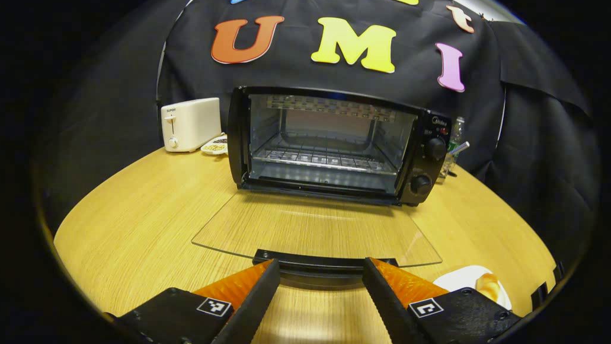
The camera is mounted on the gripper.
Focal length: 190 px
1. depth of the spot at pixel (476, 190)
15.1 in.
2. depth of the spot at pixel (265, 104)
11.6 in.
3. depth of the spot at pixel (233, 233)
8.6 in.
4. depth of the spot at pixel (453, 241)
8.3 in.
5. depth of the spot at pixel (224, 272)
6.3 in.
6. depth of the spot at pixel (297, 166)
12.5 in.
